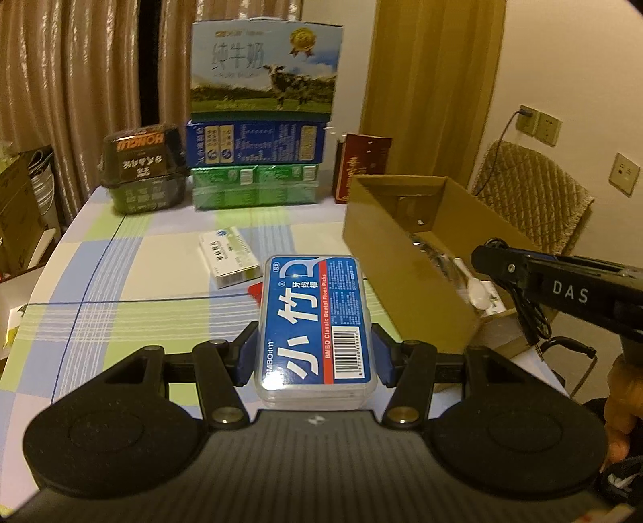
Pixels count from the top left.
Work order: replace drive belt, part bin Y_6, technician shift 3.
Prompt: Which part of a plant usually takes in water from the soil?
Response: The roots

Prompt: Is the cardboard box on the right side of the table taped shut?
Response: No, its top is open

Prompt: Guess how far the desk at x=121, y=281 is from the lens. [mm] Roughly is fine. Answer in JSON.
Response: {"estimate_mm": 412}

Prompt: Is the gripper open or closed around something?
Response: The gripper is closed on a clear plastic case with a blue label.

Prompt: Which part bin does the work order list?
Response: The work order lists part bin Y_6.

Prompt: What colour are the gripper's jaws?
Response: Black

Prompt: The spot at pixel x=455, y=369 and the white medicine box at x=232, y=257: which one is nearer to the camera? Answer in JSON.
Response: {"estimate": "spot at pixel x=455, y=369"}

